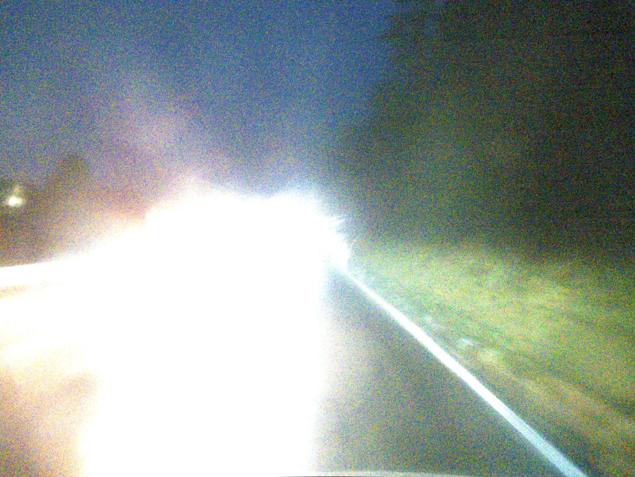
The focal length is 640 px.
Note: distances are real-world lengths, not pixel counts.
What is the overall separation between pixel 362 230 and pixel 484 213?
34.9 meters

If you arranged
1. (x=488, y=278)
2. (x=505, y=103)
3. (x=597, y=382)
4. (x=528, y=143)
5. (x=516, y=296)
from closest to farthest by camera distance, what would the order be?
(x=597, y=382) → (x=516, y=296) → (x=488, y=278) → (x=528, y=143) → (x=505, y=103)

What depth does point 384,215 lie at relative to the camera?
53508mm

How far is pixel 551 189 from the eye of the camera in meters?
18.2

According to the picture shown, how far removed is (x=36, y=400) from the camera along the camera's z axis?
19.6 feet

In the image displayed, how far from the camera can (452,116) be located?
28408 mm

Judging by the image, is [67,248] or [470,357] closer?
[470,357]

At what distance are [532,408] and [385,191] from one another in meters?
41.6

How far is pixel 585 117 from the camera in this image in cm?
1604

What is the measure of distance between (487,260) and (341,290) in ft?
13.6

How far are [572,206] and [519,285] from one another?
372cm

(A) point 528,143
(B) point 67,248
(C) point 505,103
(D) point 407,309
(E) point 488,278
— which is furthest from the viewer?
(C) point 505,103

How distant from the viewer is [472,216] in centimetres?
2515

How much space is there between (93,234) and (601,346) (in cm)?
1565

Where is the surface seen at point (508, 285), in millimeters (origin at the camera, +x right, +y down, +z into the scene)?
(4300, 1006, 14329)

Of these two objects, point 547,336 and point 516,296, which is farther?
point 516,296

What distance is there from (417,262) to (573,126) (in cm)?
1032

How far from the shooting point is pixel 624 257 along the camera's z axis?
10347 mm

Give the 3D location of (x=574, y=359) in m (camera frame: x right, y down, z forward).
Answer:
(3.23, 1.44, 8.01)

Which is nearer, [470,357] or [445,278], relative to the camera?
[470,357]

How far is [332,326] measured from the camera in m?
10.9

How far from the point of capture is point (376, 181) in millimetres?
51104

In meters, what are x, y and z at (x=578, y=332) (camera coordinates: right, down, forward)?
(3.52, 1.21, 8.57)
